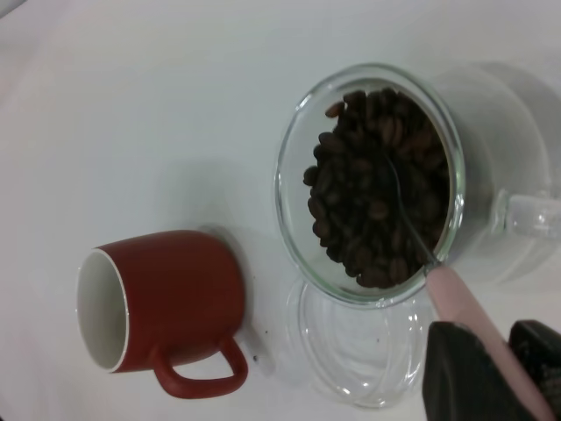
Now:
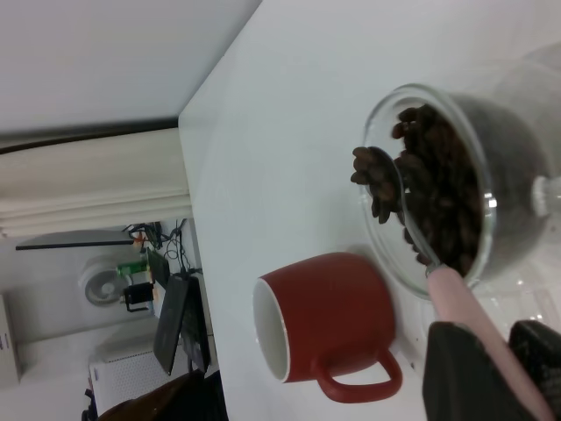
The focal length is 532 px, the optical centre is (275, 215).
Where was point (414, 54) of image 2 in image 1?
[326, 33]
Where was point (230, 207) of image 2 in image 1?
[41, 155]
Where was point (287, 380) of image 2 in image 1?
[118, 370]
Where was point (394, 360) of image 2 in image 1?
[239, 352]
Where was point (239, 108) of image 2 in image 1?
[78, 42]
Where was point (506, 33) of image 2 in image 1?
[439, 35]
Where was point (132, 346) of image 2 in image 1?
out of view
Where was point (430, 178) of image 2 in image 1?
[365, 171]
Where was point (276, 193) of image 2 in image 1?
[113, 150]
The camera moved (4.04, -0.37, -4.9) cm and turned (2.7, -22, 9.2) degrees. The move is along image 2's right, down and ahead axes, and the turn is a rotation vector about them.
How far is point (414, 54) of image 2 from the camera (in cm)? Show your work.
Match in image 1: (326, 33)
Lens distortion: small
With the camera's turn undone = (326, 33) rotated by (-2.7, 22, -9.2) degrees = (515, 19)
Shift in x = 515 - 414 = 101 px
Pixels from centre = 515 - 275 = 240 px
Depth = (focal length · move right - pixels from centre · move ahead) / shift = (532 · 4.04 - 240 · (-4.9)) / 101 = (2149.28 - (-1176)) / 101 = 3325.28 / 101 = 32.9 cm
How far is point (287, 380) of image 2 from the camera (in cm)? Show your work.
Match in image 1: (118, 370)
Lens distortion: small
With the camera's turn undone = (118, 370) rotated by (-2.7, 22, -9.2) degrees = (354, 400)
Shift in x = 354 - 287 = 67 px
Pixels from centre = 354 - 275 = 79 px
Depth = (focal length · move right - pixels from centre · move ahead) / shift = (532 · 4.04 - 79 · (-4.9)) / 67 = (2149.28 - (-387.1)) / 67 = 2536.38 / 67 = 37.9 cm
